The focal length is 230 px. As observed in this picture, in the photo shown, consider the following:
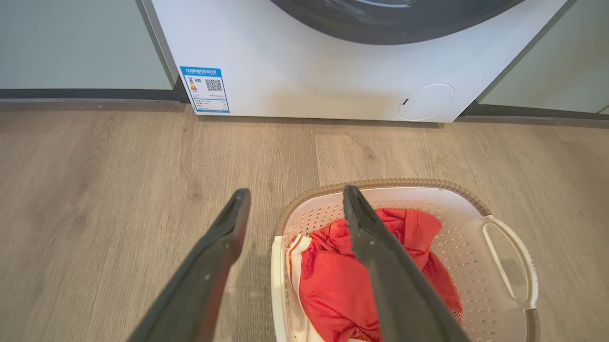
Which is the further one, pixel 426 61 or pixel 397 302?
pixel 426 61

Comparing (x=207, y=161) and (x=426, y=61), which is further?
(x=207, y=161)

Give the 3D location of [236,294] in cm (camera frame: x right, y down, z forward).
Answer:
(-10.4, 20.2, 35.7)

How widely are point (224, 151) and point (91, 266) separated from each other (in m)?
0.288

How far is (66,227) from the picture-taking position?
38.1 centimetres

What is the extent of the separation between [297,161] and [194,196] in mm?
209

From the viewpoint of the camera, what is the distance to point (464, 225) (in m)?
0.334

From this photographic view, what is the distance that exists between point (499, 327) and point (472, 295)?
51mm

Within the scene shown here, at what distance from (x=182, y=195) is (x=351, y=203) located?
420mm

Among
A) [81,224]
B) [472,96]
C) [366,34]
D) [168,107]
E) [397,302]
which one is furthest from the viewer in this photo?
[168,107]

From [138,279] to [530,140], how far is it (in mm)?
958

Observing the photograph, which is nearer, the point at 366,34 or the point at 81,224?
the point at 366,34

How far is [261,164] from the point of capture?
1.579 feet

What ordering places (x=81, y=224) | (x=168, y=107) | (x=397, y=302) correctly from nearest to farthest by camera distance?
1. (x=397, y=302)
2. (x=81, y=224)
3. (x=168, y=107)

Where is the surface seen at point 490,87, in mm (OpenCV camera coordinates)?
(402, -165, 487)

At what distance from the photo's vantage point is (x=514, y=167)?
22.07 inches

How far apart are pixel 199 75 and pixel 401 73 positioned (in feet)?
1.173

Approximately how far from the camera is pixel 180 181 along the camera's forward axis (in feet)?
1.457

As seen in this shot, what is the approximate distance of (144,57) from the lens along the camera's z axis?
376 millimetres

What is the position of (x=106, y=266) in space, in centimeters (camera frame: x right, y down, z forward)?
(-31.3, 16.4, 35.8)

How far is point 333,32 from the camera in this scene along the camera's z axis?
12.18 inches

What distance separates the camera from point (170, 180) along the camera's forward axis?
44.3 cm

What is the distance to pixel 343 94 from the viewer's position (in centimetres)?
45.9
